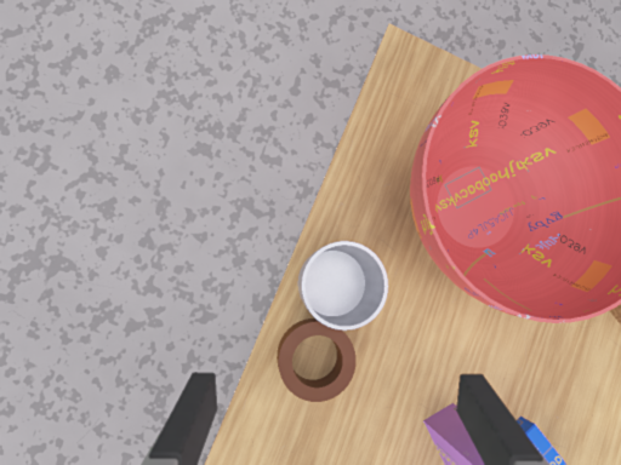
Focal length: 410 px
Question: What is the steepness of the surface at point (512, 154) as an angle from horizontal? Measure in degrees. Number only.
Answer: 45

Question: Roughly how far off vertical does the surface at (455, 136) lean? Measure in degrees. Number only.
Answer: 40

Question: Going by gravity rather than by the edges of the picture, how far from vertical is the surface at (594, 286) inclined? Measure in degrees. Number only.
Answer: 14

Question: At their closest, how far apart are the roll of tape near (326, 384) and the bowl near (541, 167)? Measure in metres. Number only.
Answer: 0.071

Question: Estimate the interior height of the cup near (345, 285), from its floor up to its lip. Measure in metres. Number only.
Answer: 0.037

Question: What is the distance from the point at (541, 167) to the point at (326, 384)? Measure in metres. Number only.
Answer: 0.210

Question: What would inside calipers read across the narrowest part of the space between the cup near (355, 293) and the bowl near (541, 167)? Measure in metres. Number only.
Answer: 0.026

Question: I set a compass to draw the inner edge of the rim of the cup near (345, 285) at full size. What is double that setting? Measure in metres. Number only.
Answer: 0.047

